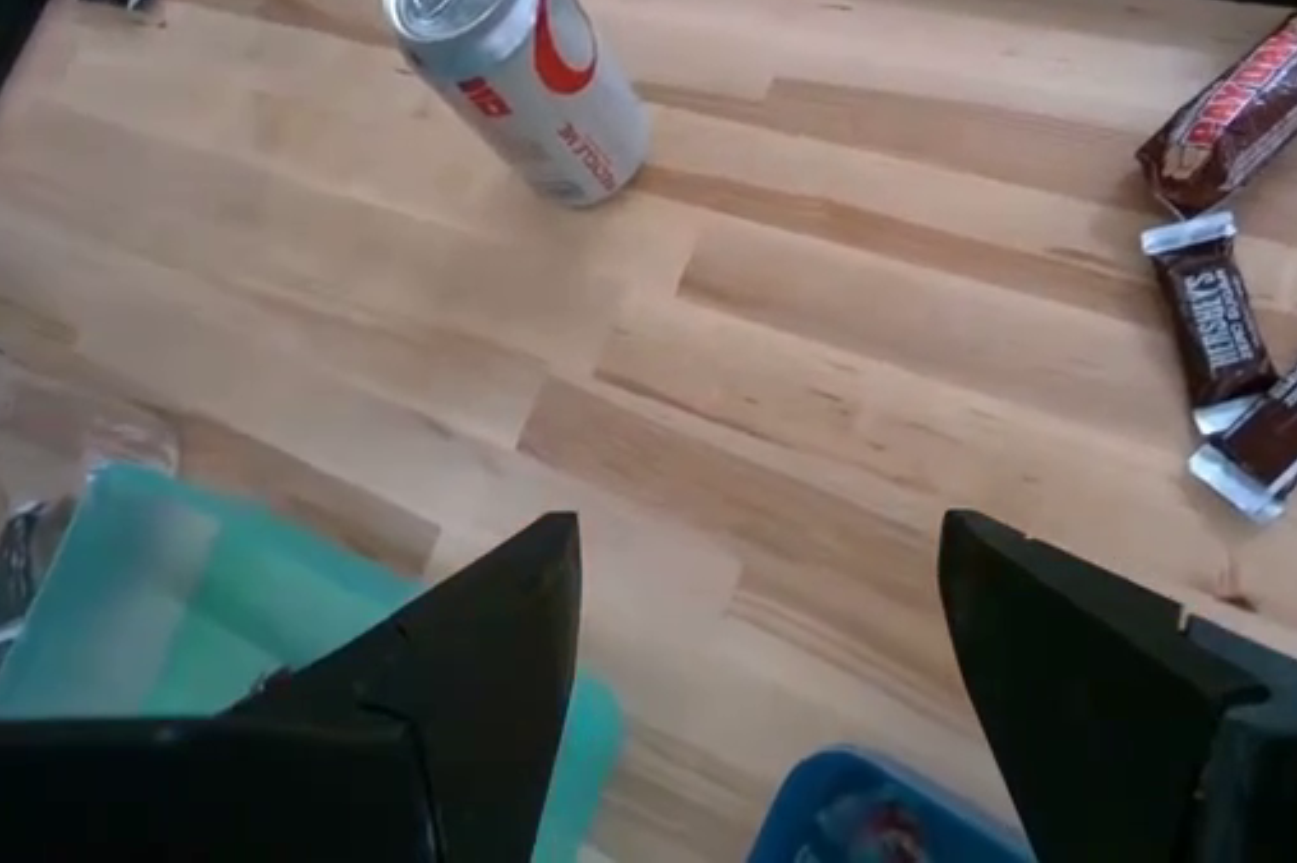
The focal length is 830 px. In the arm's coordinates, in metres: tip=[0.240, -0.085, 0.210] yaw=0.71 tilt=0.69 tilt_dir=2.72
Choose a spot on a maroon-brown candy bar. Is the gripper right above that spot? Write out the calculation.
Maroon-brown candy bar: at (1244, 118)
Going straight down, the gripper lands at: (917, 593)
Offset right in the picture ≈ 0.126 m
Offset up in the picture ≈ 0.165 m
Picture right, in the arm's axes = (cos(yaw), sin(yaw)) = (cos(0.71), sin(0.71)) = (0.758, 0.652)
Picture up, in the arm's axes = (-sin(yaw), cos(yaw)) = (-0.652, 0.758)
Move = offset right × picture right + offset up × picture up = 0.126 × (0.758, 0.652) + 0.165 × (-0.652, 0.758) = (-0.012, 0.207) m
New position = tip + move = (0.240, -0.085) + (-0.012, 0.207) = (0.228, 0.122) m
Distance to move = √((-0.012)² + 0.207²) = 0.207 m
Lined up (within 0.02 m)? 0.207 ≥ 0.02, so no
